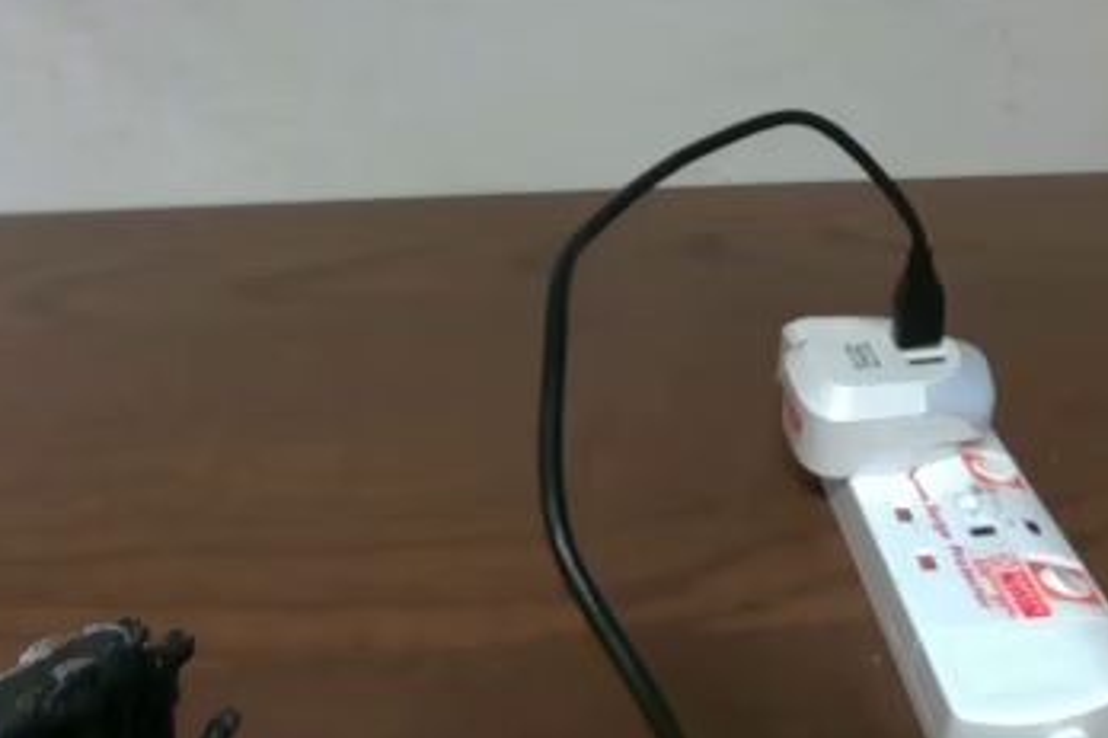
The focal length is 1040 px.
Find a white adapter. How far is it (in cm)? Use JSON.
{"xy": [1016, 656], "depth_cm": 28.5}
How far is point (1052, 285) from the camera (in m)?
0.529
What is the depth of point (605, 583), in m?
0.344
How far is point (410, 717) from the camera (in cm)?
29.7
